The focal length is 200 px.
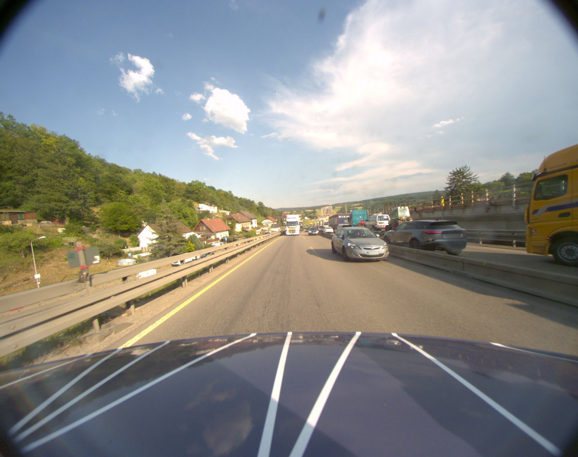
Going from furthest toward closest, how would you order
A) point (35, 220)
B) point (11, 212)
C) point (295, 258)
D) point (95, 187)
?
1. point (95, 187)
2. point (35, 220)
3. point (11, 212)
4. point (295, 258)

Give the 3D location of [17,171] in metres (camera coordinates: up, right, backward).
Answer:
(13.51, -61.97, -46.21)

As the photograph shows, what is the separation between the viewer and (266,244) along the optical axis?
73.4 ft

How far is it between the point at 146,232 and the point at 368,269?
5672cm

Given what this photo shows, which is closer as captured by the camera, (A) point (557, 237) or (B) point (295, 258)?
(A) point (557, 237)

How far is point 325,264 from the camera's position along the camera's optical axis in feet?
28.6

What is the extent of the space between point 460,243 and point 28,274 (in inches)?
1967

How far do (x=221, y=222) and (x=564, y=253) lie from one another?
3057 inches

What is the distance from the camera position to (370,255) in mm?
9072

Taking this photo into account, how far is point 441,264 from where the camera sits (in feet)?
21.1

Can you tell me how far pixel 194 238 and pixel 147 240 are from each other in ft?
42.5

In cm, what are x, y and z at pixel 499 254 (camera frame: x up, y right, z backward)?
(-115, 1001, -970)

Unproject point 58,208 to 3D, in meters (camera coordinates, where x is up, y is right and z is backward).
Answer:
(4.60, -47.06, -41.31)

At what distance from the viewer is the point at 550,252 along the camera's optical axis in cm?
687

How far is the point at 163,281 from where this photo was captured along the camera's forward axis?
456cm

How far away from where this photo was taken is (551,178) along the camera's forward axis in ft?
22.0

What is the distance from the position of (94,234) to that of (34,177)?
17644 mm

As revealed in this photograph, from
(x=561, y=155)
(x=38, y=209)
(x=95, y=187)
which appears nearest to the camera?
(x=561, y=155)

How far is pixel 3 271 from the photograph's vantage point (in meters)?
28.0

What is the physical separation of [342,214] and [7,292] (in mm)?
49454

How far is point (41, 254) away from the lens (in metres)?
33.6

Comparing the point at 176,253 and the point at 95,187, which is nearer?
the point at 176,253

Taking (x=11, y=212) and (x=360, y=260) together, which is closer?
(x=360, y=260)
